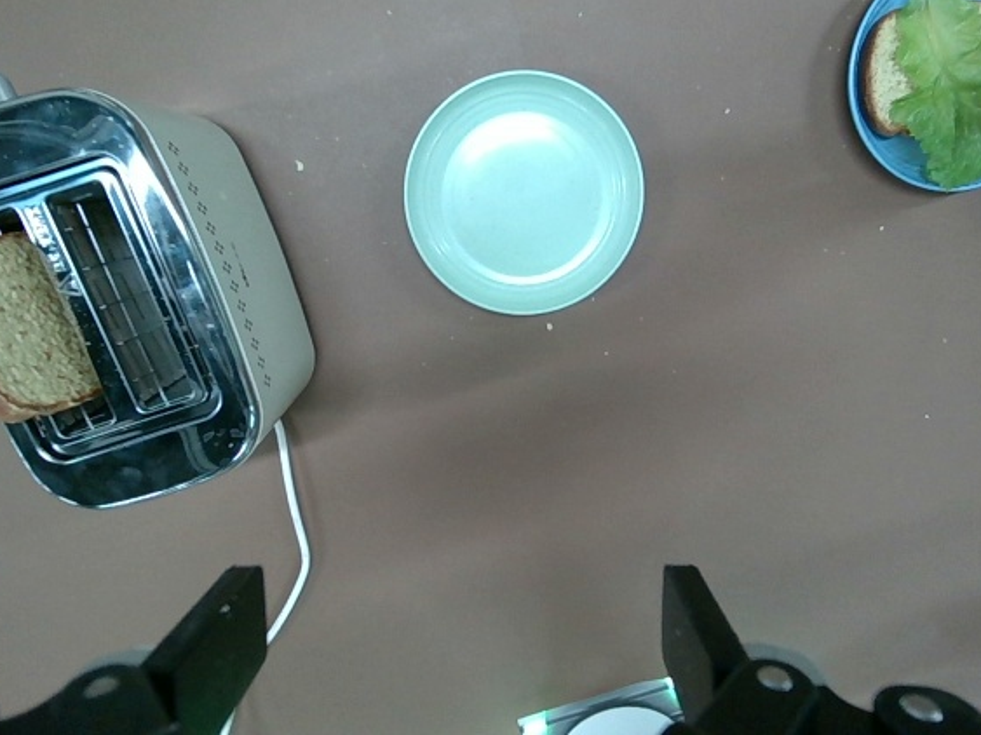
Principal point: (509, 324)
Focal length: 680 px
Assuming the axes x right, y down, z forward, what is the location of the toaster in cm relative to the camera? (-21.5, -7.1, 38.9)
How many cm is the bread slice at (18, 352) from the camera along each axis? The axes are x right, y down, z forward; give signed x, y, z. (-28.0, 1.6, 38.1)
